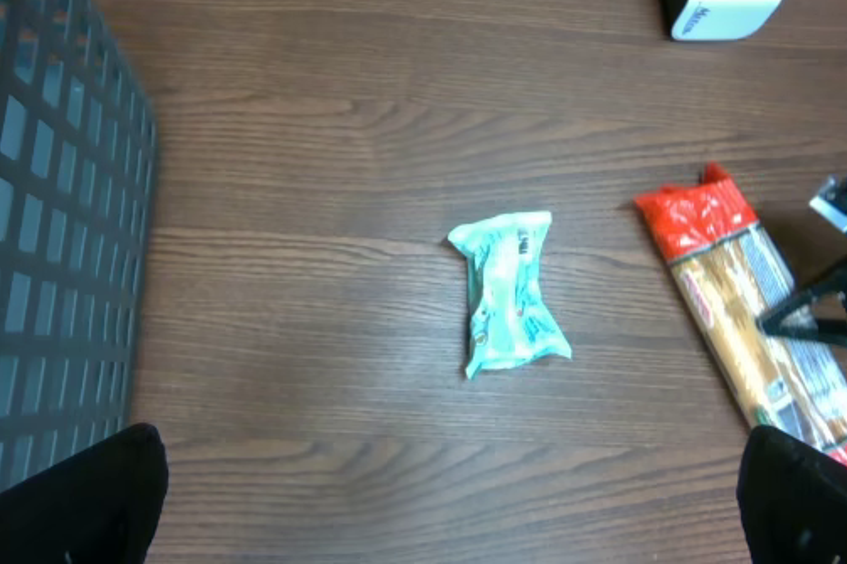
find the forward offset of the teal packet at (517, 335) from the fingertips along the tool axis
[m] 0.285 m
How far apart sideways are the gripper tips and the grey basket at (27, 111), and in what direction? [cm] left by 18.8 cm
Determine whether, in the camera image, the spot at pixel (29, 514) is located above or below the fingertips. below
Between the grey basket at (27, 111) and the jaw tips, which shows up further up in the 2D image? the grey basket at (27, 111)
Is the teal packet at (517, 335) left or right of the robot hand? right
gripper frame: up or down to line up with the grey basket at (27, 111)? up
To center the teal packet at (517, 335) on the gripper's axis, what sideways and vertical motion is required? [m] right by 0.056 m / down by 0.165 m
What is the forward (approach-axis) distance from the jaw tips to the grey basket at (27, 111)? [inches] 7.0 in
